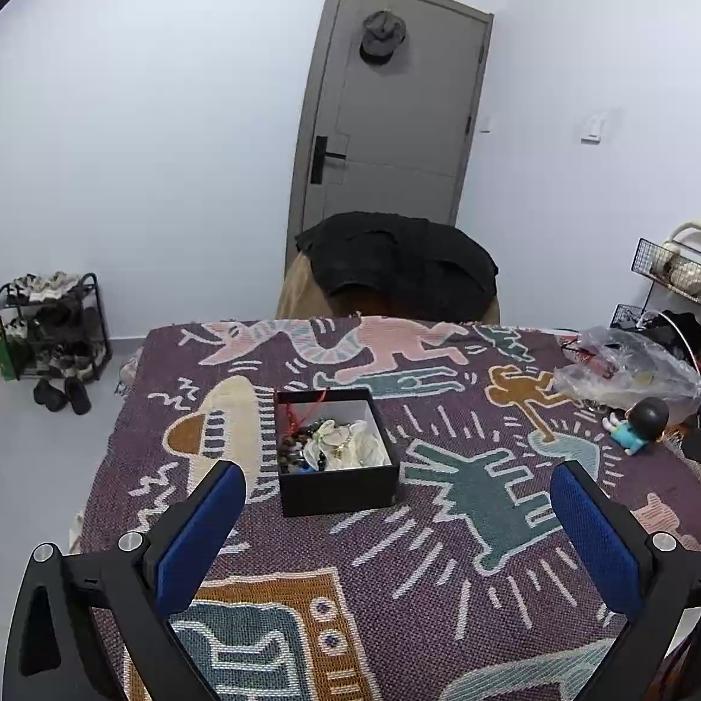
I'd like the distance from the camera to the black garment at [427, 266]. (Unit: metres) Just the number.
0.827
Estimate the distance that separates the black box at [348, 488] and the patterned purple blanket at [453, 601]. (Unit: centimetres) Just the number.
13.3
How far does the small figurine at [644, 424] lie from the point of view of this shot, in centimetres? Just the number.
41.4
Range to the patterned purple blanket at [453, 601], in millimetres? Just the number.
248
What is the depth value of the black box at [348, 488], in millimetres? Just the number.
296
